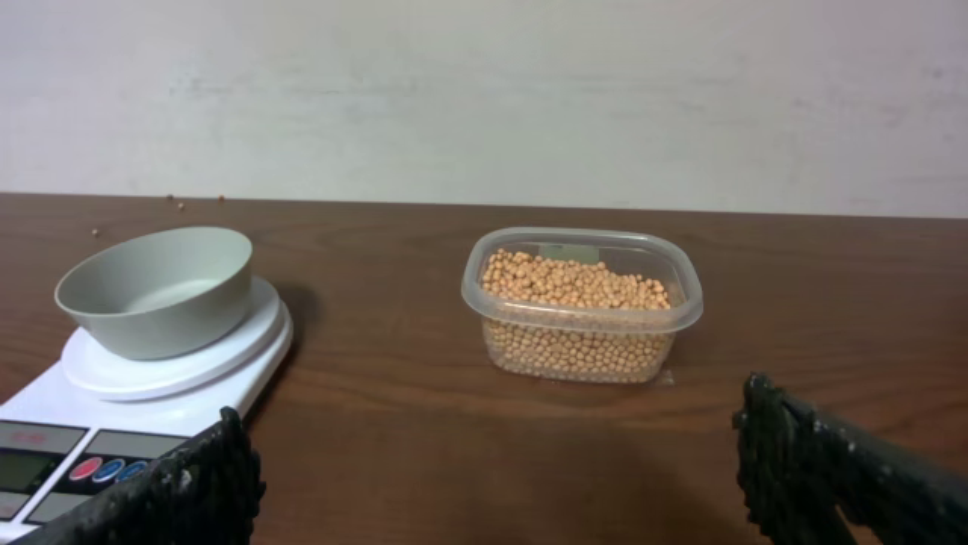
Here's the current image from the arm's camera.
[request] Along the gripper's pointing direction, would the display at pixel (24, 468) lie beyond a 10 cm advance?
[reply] Yep
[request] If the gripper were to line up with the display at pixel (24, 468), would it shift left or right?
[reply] Easy: left.
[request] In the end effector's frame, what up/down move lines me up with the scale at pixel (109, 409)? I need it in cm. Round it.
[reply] In the gripper frame, the vertical correction needed to align with the scale at pixel (109, 409) is 14 cm down.
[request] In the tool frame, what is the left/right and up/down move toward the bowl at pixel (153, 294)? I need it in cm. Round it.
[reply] The alignment correction needed for the bowl at pixel (153, 294) in the end effector's frame is 26 cm to the left and 10 cm down.
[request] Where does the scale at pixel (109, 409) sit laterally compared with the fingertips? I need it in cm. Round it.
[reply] It's 23 cm to the left.
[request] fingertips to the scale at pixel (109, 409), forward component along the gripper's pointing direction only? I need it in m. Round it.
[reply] 0.17 m ahead.
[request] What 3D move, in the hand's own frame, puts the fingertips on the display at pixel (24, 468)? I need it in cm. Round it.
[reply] You'd move 26 cm to the left, 15 cm down and 13 cm forward.
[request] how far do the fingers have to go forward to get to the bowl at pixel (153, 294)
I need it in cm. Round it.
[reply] About 26 cm.
